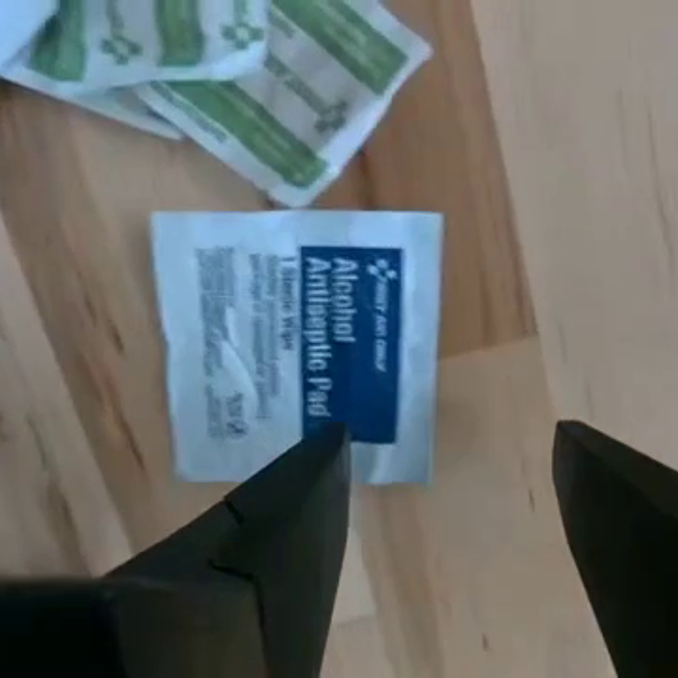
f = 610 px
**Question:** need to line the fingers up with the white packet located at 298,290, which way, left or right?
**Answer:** left

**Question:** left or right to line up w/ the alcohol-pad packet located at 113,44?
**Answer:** left

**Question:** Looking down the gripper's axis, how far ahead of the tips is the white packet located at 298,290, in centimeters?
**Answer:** about 1.0 centimeters

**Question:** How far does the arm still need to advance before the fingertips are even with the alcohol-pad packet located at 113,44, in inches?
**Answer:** about 0.3 inches

